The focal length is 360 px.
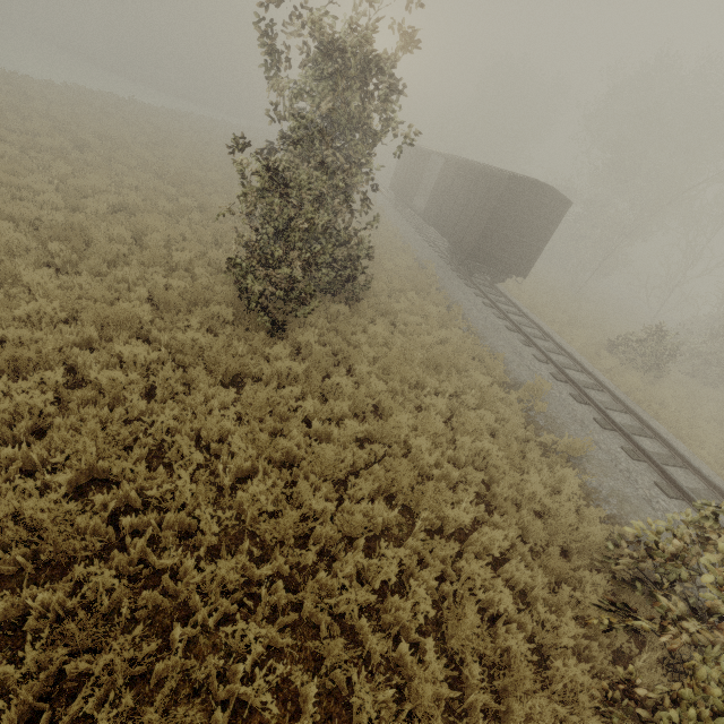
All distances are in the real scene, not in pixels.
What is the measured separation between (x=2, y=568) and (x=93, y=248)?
8.00 m

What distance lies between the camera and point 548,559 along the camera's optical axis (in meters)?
5.96

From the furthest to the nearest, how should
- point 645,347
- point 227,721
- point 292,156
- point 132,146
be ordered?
point 132,146
point 645,347
point 292,156
point 227,721

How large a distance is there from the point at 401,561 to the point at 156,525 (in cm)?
329

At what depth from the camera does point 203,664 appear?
3.57m

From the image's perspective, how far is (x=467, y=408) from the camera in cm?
906

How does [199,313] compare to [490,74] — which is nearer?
[199,313]

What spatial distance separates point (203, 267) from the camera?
33.2 ft

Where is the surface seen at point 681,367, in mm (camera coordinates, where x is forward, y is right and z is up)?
(20234, 17863, -285)

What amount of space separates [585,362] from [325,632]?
46.5 ft

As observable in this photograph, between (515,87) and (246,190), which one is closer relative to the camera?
(246,190)

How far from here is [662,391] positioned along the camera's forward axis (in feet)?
48.7

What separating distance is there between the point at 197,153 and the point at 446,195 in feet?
48.7

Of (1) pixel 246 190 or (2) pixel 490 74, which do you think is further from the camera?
(2) pixel 490 74

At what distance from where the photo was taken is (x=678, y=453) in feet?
31.3

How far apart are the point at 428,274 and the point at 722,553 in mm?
14620

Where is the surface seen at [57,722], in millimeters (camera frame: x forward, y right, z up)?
(3008, -2533, -2994)

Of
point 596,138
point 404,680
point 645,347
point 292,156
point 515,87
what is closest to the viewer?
point 404,680

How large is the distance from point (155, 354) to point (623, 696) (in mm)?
8146

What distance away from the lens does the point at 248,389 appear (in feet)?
21.6

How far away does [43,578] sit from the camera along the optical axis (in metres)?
3.71

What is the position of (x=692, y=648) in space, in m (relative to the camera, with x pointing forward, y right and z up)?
(5.04, 4.61, -3.99)
